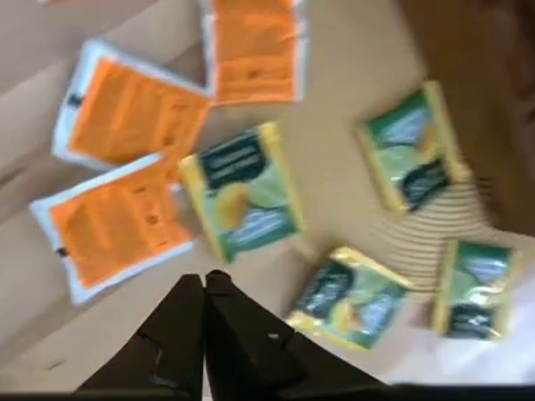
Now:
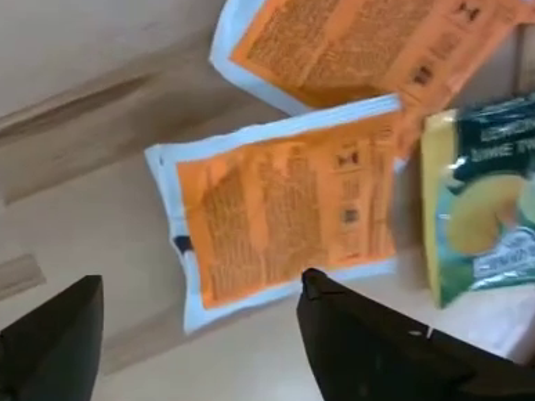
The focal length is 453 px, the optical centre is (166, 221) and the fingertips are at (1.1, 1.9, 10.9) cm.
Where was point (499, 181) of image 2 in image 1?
[232, 187]
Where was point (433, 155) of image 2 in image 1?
[191, 179]
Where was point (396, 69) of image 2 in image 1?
[155, 140]
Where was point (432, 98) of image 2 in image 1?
[179, 151]
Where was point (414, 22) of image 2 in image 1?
[155, 116]
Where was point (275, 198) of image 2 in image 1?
[108, 217]
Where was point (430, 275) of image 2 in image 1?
[213, 245]
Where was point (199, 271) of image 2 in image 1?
[75, 267]
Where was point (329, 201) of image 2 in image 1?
[138, 213]
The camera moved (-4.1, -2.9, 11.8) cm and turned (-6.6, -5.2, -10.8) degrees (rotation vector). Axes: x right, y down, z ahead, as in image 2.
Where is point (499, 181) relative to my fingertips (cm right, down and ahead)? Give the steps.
Same point in image 1: (232, 187)
Lens distortion: small
With the camera's turn undone = (232, 187) rotated by (6.6, 5.2, 10.8) degrees = (286, 150)
Shift in x = 286 - 499 = -213 px
Pixels from centre = 286 - 166 = 120 px
Depth = (focal length * move right - pixels from centre * move ahead) / shift = (453 * (-4.1) - 120 * 11.8) / (-213) = (-1857.3 - 1416) / (-213) = -3273.3 / (-213) = 15.4 cm
Right of the camera ≈ 11.5 cm
Down from the camera ≈ -1.4 cm
From the fingertips = (right, down, depth) - fingertips = (11.5, -1.4, 15.4) - (1.1, 1.9, 10.9) = (10.4, -3.3, 4.5) cm
Between the fingers? no
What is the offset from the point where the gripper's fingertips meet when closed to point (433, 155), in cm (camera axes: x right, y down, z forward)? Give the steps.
Same point in image 1: (191, 179)
Lens distortion: small
With the camera's turn undone = (191, 179) rotated by (6.6, 5.2, 10.8) degrees = (246, 135)
Shift in x = 246 - 433 = -187 px
Pixels from centre = 246 - 166 = 80 px
Depth = (focal length * move right - pixels from centre * move ahead) / shift = (453 * (-4.1) - 80 * 11.8) / (-187) = (-1857.3 - 944) / (-187) = -2801.3 / (-187) = 15.0 cm
Right of the camera ≈ 9.0 cm
Down from the camera ≈ -2.2 cm
From the fingertips = (right, down, depth) - fingertips = (9.0, -2.2, 15.0) - (1.1, 1.9, 10.9) = (7.9, -4.1, 4.1) cm
Between the fingers? no
